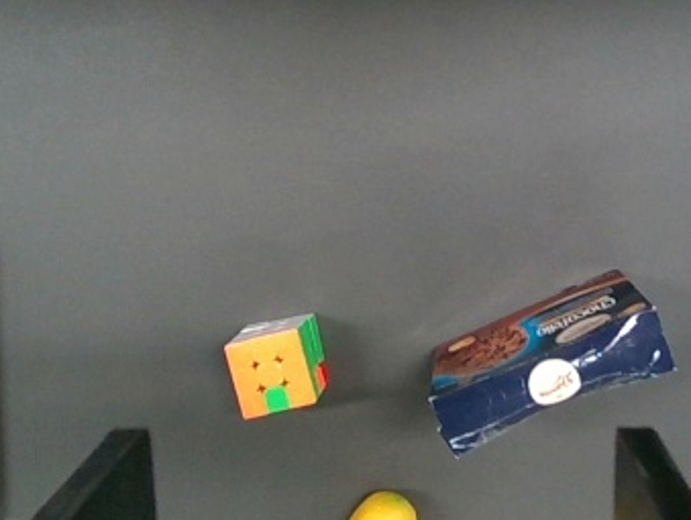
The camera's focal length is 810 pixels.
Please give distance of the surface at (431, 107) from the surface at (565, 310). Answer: 18.3cm or so.
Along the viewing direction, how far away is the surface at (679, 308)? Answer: It's about 61.1cm away.
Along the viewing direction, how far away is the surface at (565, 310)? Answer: Estimated at 56.7cm.
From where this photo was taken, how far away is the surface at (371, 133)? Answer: Estimated at 61.7cm.
